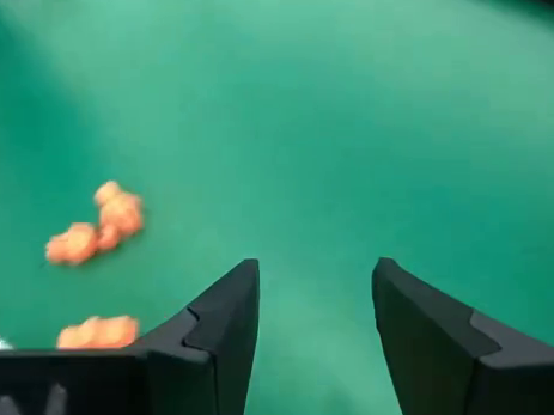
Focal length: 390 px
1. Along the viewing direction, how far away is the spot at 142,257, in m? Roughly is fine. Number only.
0.23
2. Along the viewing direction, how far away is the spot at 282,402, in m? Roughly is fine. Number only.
0.17
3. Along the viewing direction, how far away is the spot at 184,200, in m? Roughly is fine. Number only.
0.25
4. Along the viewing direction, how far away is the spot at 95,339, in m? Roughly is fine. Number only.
0.18
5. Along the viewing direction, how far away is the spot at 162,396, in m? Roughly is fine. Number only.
0.04
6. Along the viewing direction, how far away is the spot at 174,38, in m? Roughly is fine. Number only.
0.37
